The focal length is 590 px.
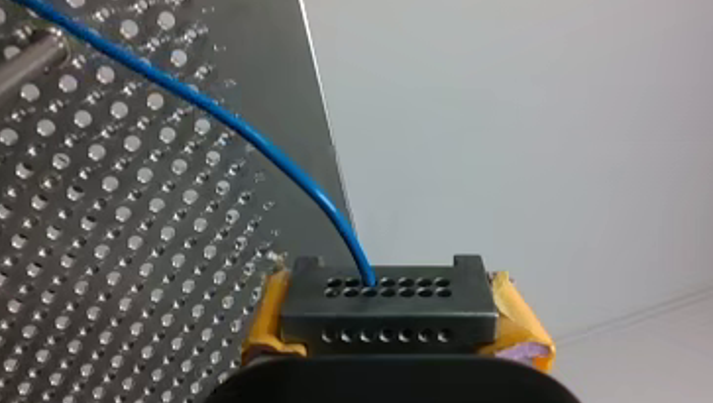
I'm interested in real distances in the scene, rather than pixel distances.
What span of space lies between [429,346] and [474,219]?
1.106 m

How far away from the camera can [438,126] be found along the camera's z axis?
42.61 inches

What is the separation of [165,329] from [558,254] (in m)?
1.050

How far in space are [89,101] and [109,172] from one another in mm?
42

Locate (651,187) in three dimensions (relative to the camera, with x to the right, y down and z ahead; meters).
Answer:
(0.637, -0.030, 1.262)

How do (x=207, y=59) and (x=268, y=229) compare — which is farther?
(x=268, y=229)

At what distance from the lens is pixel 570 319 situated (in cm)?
135.7

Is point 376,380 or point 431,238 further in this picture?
point 431,238

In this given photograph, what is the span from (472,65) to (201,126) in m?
0.782

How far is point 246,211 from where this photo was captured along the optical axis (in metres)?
0.377

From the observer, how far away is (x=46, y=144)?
338mm

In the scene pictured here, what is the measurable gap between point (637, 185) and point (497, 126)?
0.377 meters

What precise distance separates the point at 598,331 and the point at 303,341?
4.650 feet

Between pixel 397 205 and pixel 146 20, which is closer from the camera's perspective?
pixel 146 20

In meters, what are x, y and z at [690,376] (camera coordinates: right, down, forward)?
(0.694, 0.363, 1.205)

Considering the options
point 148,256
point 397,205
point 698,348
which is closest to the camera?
point 148,256

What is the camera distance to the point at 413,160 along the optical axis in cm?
109.7

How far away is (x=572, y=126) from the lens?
1159 mm

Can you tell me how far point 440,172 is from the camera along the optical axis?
1125 mm

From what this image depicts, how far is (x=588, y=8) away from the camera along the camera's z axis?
106.5cm

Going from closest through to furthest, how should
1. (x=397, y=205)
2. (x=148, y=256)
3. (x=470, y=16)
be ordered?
(x=148, y=256) < (x=470, y=16) < (x=397, y=205)

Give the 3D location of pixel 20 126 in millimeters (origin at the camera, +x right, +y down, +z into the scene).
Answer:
(-183, -41, 331)

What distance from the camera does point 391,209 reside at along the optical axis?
44.72 inches
